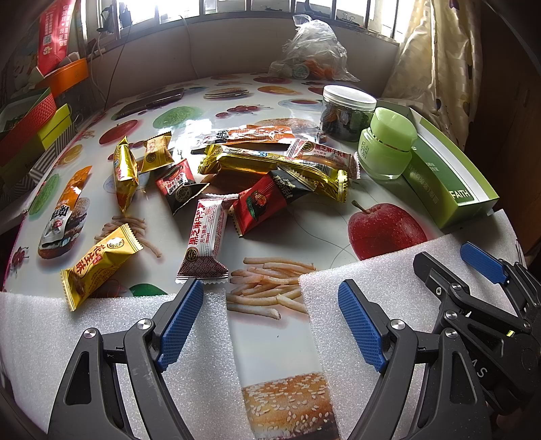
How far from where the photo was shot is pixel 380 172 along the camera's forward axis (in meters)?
0.185

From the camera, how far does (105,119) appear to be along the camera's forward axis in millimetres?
332

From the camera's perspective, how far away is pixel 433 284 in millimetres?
99

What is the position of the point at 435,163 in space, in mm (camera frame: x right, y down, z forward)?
(247, -95, 225)

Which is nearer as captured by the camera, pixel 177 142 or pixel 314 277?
pixel 314 277

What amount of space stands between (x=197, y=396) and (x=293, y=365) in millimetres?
57

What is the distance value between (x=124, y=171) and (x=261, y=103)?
0.250 m

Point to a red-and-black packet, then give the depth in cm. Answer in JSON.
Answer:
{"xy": [262, 206], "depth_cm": 14.6}

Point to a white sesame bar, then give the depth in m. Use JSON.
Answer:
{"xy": [204, 237], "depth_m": 0.126}

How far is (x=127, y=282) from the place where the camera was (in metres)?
0.122

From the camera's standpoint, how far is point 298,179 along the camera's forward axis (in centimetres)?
15.3

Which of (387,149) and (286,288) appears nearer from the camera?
(286,288)

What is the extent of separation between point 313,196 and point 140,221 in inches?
5.98

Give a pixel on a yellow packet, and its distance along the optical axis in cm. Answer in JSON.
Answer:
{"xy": [98, 265], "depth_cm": 11.0}

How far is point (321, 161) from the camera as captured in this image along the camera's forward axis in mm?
183

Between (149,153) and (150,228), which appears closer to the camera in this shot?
(150,228)

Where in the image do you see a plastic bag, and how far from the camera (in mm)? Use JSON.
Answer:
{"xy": [311, 50], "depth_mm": 386}

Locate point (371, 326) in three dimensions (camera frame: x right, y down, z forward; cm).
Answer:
(4.1, 4.0, 7.0)

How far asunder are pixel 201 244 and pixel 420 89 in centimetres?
88.9

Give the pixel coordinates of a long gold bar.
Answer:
(270, 167)

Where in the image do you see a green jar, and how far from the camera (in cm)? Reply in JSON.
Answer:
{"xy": [387, 144], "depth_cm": 16.2}

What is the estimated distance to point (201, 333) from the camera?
103 mm

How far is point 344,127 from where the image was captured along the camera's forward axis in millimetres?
225
